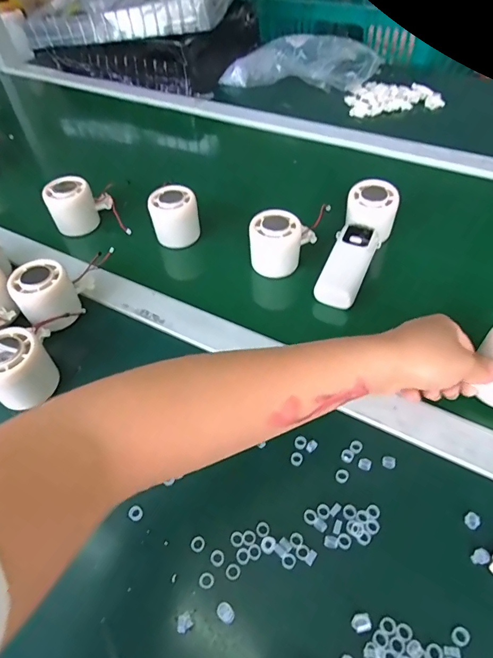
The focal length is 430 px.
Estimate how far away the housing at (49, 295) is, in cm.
43.0
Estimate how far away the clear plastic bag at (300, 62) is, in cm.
78.1
